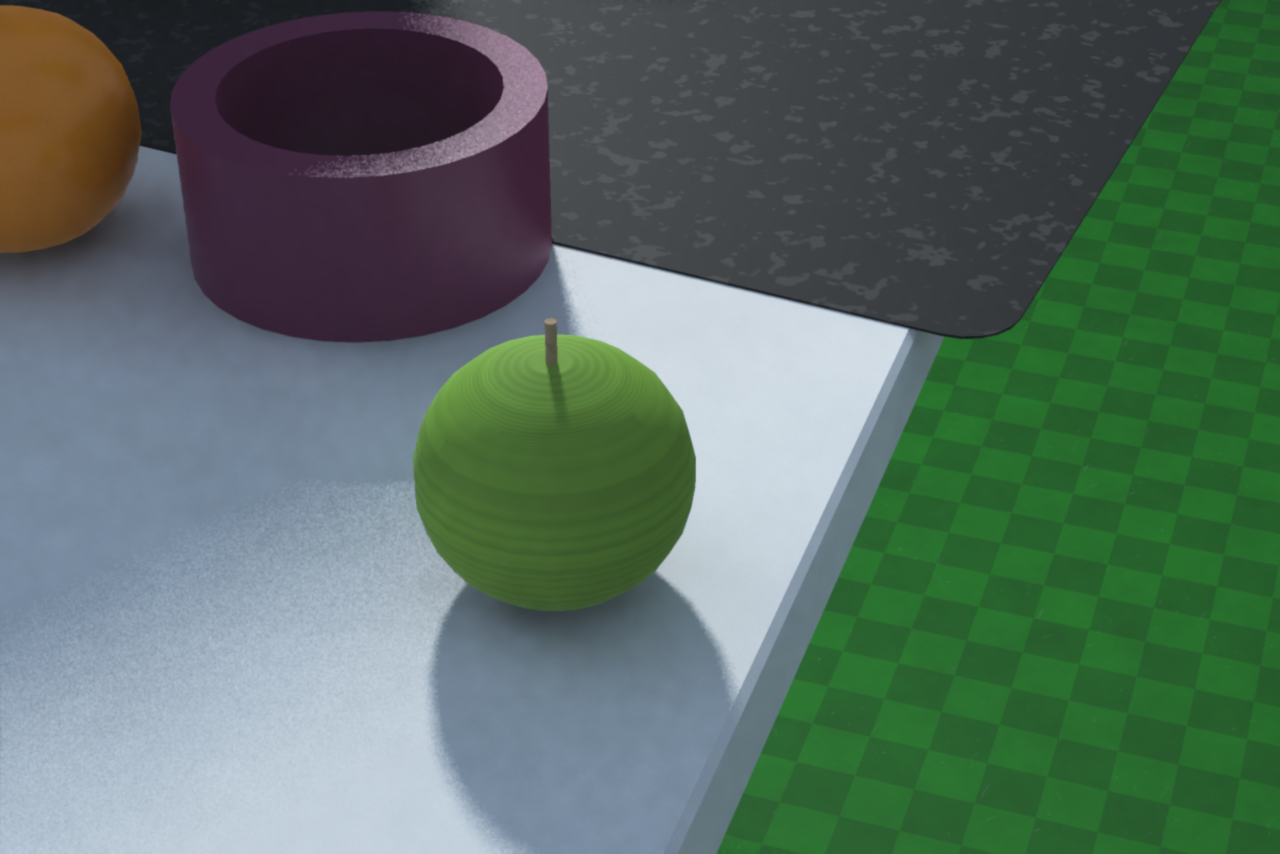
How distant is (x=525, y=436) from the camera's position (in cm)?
45.9

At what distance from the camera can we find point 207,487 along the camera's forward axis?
0.531 m

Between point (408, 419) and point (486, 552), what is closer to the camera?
point (486, 552)

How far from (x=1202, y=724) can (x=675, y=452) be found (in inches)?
50.69

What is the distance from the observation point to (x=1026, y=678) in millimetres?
1716

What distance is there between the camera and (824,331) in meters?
0.588

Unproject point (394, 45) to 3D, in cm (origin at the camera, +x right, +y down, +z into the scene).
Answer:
(-6.9, -10.7, 62.9)

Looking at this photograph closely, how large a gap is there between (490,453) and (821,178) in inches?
8.89

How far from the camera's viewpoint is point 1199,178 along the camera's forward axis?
7.796 feet

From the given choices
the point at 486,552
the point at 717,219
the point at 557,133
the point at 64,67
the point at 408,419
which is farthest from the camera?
the point at 557,133

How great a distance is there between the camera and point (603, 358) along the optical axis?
0.475 m

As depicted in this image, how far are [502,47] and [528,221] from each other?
55mm

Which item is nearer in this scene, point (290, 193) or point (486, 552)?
point (486, 552)

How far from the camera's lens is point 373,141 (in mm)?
646

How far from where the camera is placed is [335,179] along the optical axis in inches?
21.85

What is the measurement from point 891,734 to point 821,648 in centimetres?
10.8

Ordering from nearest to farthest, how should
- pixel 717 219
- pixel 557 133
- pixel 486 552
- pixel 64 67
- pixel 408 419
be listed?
pixel 486 552 → pixel 408 419 → pixel 64 67 → pixel 717 219 → pixel 557 133

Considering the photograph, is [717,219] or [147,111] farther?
[147,111]

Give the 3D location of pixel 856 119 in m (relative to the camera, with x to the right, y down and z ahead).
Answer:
(0.066, -0.094, 0.686)

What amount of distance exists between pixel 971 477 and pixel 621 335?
137.9cm

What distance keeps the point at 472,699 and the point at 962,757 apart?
1.220 meters

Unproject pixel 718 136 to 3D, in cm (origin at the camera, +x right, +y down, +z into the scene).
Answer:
(2.4, -8.7, 67.7)

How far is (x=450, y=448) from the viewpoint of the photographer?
0.466 m
